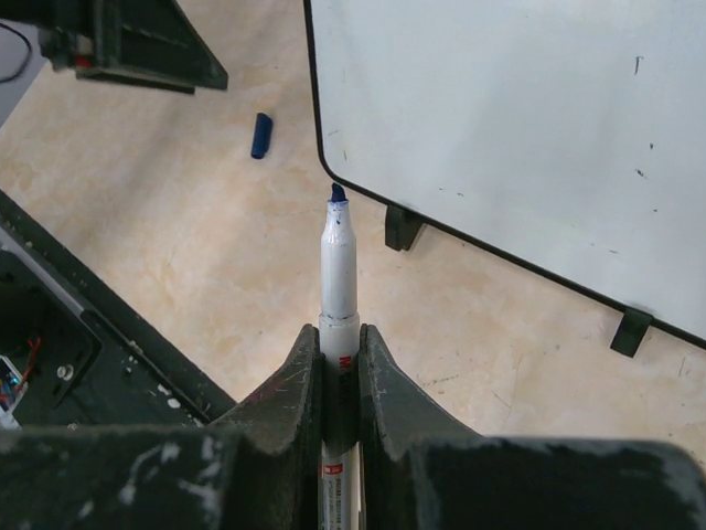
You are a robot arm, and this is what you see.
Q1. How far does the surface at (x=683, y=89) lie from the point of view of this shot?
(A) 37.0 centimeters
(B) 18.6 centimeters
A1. B

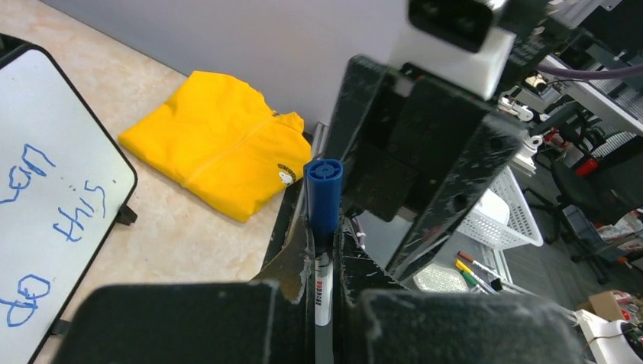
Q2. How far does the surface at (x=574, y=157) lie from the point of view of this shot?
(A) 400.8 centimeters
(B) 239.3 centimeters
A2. A

